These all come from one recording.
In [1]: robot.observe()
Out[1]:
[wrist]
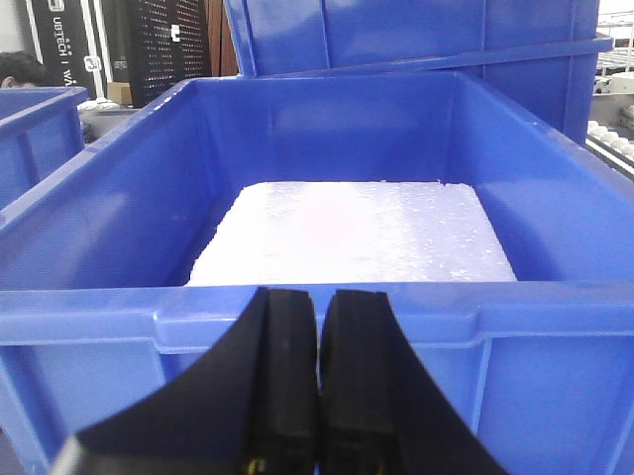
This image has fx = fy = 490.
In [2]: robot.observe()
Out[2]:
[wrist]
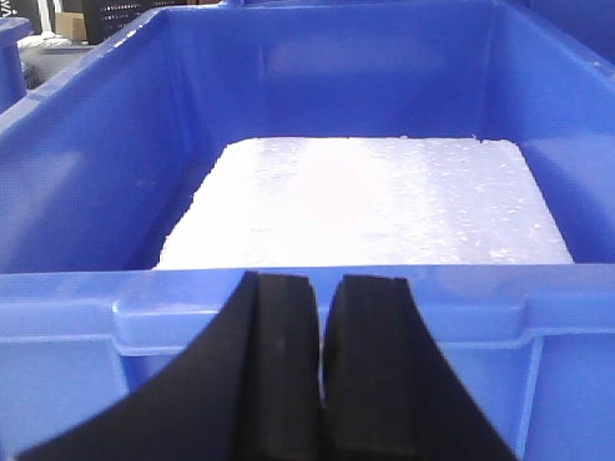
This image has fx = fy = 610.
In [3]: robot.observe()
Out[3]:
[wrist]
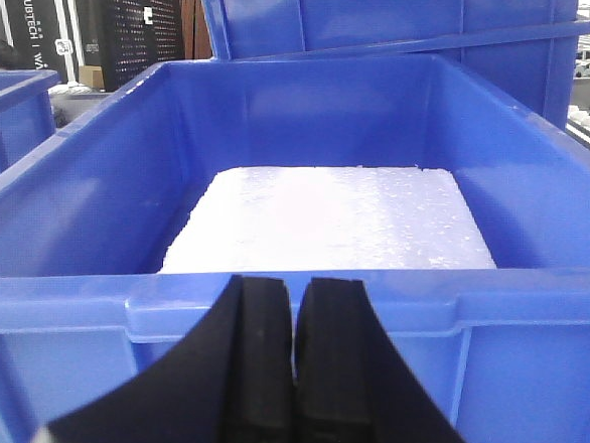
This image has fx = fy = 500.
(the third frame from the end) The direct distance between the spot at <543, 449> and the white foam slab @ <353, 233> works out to 22.3 centimetres.
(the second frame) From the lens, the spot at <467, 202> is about 41.1 centimetres away.
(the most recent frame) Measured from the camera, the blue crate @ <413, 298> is 17.9 centimetres away.
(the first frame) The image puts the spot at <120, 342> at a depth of 18.9 centimetres.
